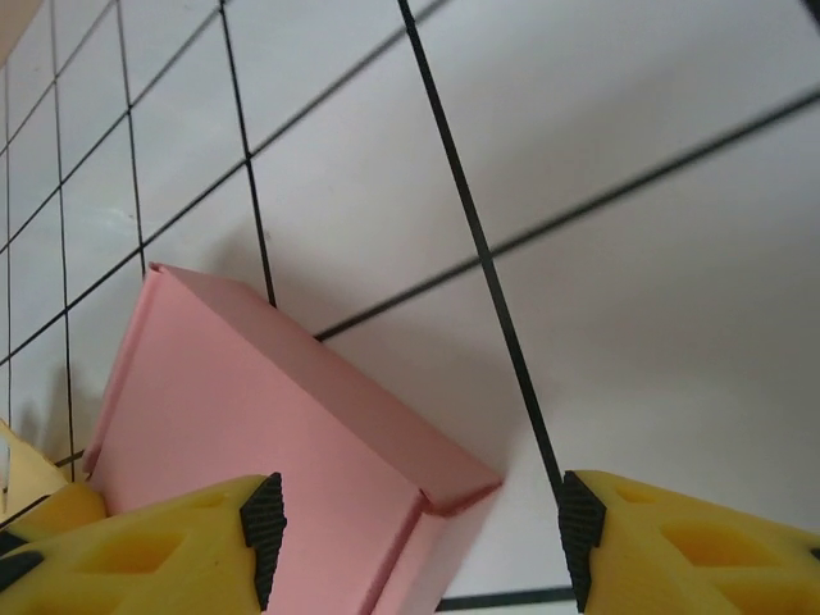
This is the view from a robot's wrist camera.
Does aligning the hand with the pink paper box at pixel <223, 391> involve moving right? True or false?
false
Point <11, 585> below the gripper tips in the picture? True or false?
true
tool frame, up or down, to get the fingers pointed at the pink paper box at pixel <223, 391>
down
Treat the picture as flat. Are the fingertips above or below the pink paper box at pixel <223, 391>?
below
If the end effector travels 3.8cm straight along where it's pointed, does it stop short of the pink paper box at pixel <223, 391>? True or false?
true
